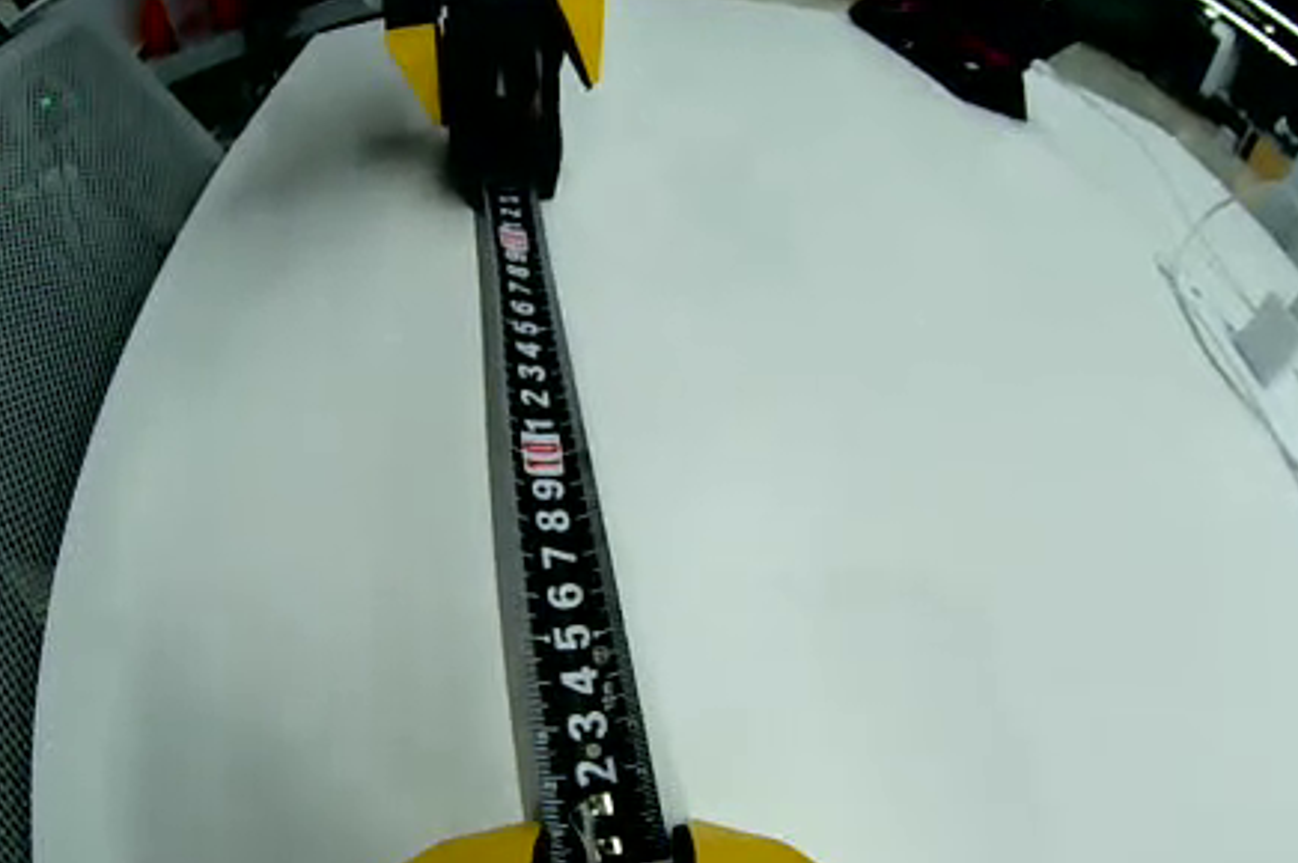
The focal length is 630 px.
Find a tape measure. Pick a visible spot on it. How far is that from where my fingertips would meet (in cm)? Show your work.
Where the fingertips would meet: at (629, 801), depth ≈ 12.5 cm
Tape measure: at (567, 650), depth ≈ 14.0 cm
Ahead = object depth − fingertip depth = 14.0 − 12.5 = 1.5 cm
Right of the fingertips ≈ -1.4 cm
Down from the fingertips ≈ -3.1 cm
Total distance = √(ahead² + right² + down²) = √(1.5² + (-1.4)² + (-3.1)²) = 3.7 cm
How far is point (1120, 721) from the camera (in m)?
0.140
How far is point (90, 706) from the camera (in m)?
0.129
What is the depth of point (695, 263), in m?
0.221
